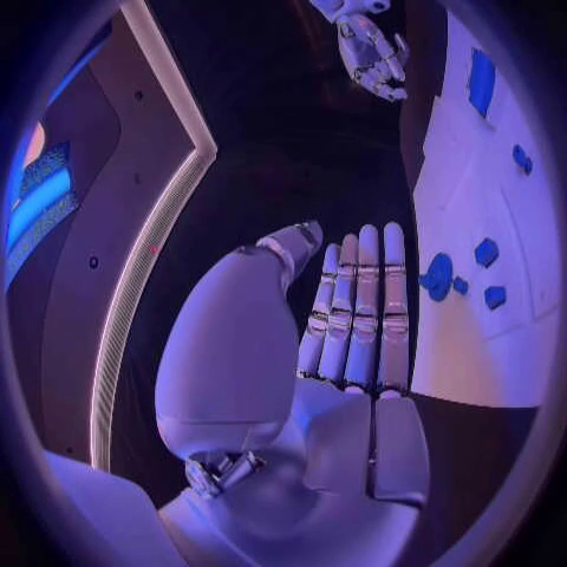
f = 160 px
The depth of the spot at (169, 272) is 106.1 cm.
The distance from the spot at (195, 236) to the spot at (178, 181) is 61.7 cm.
The image puts the spot at (171, 131) at a depth of 102.9 cm.
Looking through the camera, the spot at (171, 130) is about 102.5 cm away.
From where the picture was taken, the spot at (249, 200) is about 94.9 cm away.
The distance between the lens and the spot at (195, 236) is 104.6 cm.
Along the camera's viewing axis, the spot at (163, 167) is 107.9 cm out.
